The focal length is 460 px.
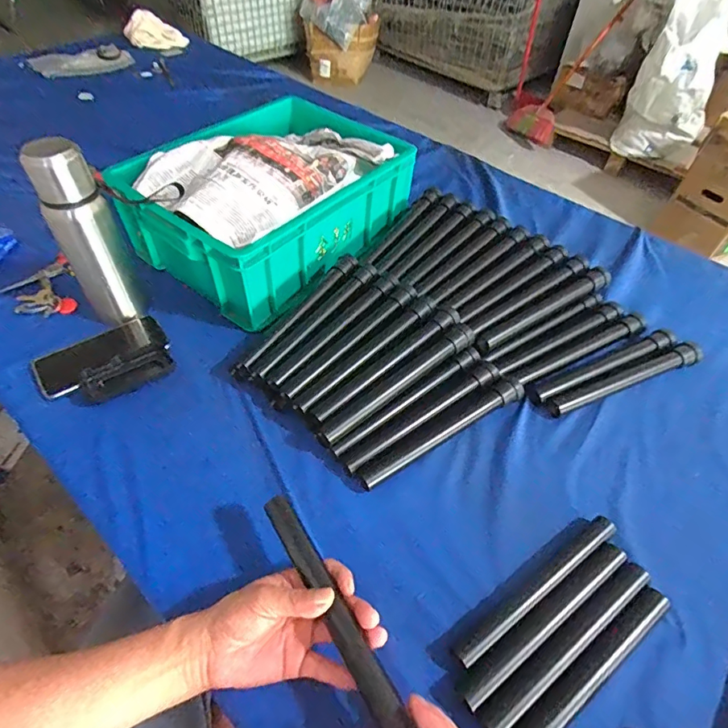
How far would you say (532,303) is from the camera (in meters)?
0.683

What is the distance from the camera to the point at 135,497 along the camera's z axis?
49.7 centimetres

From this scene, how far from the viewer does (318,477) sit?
52.6cm

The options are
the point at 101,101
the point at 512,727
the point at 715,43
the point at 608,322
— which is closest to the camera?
the point at 512,727

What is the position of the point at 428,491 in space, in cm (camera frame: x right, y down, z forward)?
(7.3, 14.5, 52.3)

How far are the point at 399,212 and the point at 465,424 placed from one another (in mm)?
440

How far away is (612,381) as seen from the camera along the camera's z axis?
2.065ft

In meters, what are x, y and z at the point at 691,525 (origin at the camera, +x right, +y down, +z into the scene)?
(0.370, 0.182, 0.520)

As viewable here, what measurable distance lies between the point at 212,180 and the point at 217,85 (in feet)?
2.417

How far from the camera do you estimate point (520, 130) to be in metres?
2.432

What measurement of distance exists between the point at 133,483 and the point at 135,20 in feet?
4.835

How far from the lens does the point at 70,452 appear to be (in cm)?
51.8

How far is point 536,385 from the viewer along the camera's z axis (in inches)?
24.33

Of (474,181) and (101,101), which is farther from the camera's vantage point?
(101,101)

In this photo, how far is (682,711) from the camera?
409mm

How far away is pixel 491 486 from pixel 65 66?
142.9cm

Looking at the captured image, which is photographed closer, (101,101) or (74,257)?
(74,257)

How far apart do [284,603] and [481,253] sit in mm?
583

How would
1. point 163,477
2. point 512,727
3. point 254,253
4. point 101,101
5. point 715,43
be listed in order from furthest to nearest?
1. point 715,43
2. point 101,101
3. point 254,253
4. point 163,477
5. point 512,727

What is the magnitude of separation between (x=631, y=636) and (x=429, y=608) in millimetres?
188

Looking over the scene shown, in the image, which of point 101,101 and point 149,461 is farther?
point 101,101

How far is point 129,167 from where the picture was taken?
2.213 ft

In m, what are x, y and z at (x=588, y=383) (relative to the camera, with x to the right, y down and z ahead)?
(0.304, 0.027, 0.625)
